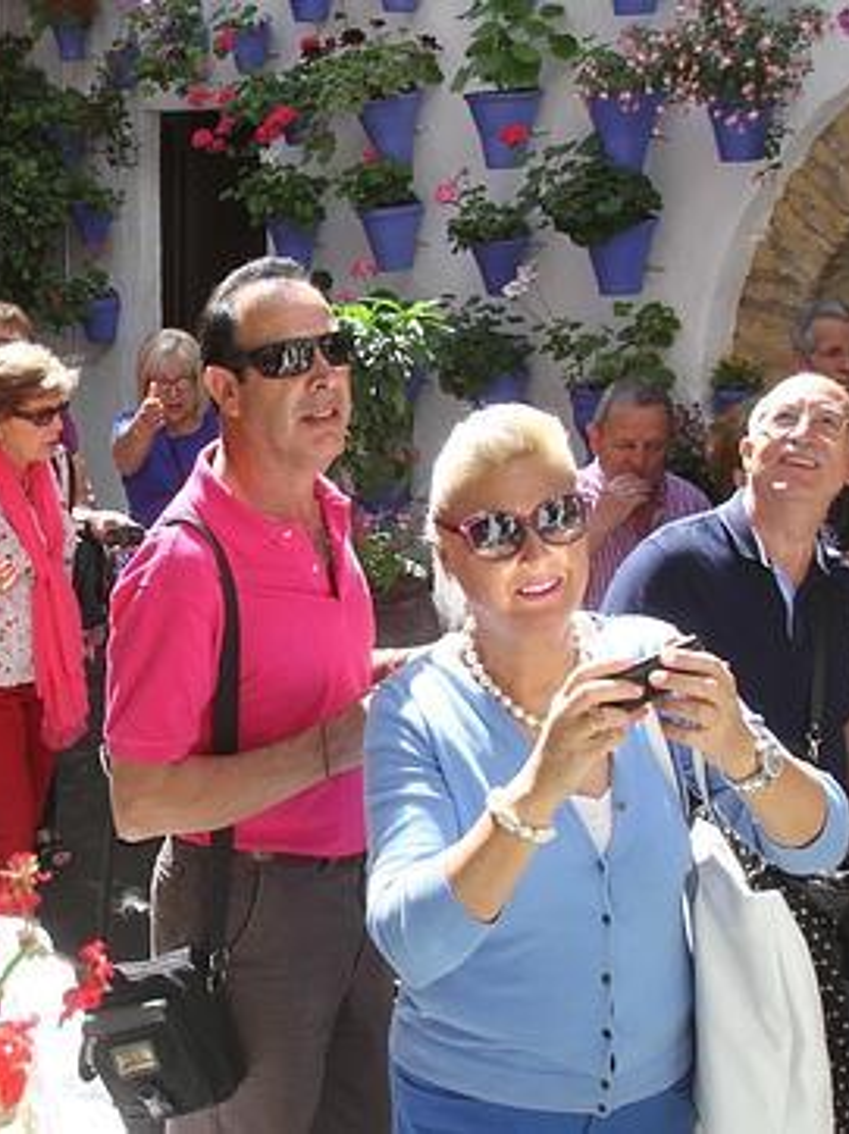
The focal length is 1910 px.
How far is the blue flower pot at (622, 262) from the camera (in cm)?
652.3
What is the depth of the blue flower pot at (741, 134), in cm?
597.7
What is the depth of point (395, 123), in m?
7.29
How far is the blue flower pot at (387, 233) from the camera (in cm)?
734.0
